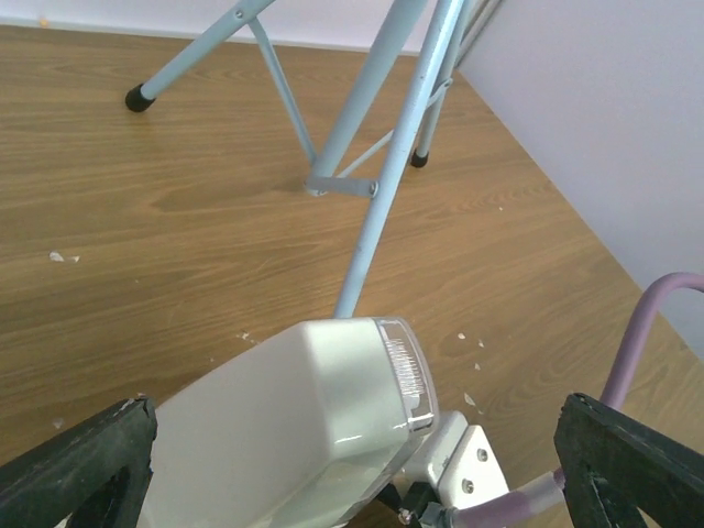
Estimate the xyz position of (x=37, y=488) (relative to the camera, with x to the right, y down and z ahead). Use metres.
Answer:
(-0.045, 0.032, 0.062)

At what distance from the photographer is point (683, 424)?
476mm

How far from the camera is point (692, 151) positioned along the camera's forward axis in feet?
1.82

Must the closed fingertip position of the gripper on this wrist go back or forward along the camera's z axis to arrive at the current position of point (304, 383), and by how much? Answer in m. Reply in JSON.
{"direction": "forward", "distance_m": 0.024}

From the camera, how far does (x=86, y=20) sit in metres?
0.44

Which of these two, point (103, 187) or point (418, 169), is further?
point (418, 169)

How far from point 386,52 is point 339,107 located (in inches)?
10.01

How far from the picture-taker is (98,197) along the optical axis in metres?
0.34

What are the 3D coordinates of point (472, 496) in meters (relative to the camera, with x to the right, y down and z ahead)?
(0.051, 0.095, 0.178)

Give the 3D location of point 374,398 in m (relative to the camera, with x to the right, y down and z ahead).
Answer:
(0.007, 0.036, 0.120)

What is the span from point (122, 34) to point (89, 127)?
145mm

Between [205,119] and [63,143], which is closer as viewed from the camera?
[63,143]

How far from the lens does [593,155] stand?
0.65 meters

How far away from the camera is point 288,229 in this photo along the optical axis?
0.40m

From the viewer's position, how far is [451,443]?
188 mm

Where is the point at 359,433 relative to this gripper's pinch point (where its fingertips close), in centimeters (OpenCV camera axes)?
(0.2, 1.0, 2.0)

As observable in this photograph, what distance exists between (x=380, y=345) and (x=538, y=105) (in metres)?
0.70

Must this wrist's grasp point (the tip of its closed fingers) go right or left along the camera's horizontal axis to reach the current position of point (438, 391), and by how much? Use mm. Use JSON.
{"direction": "right", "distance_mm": 74}

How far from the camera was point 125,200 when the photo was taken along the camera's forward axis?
0.34 m

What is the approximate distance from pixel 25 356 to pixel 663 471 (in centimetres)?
31.2

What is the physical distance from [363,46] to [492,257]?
391 mm

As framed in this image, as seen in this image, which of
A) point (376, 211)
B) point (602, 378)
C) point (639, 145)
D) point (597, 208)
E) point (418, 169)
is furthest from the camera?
point (597, 208)

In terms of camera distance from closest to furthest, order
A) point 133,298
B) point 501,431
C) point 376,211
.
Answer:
point 376,211 < point 133,298 < point 501,431

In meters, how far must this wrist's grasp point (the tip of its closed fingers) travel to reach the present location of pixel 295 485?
0.04

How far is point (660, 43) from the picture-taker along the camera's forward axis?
55.5cm

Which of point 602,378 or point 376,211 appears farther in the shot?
point 602,378

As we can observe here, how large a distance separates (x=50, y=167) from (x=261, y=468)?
32.2cm
